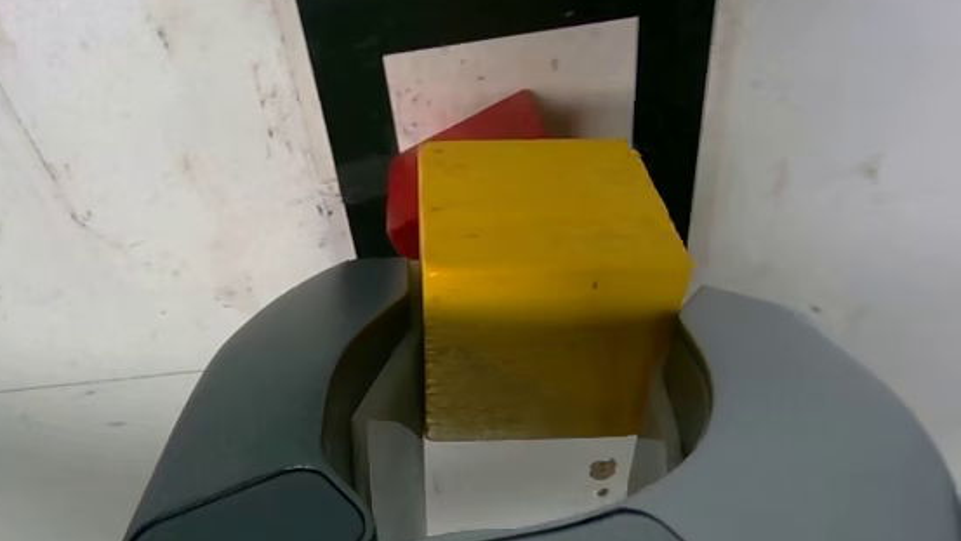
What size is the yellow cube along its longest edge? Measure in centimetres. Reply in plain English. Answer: It's about 5.3 centimetres long.
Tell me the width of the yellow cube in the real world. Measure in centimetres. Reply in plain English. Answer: Looks like 3.7 centimetres.
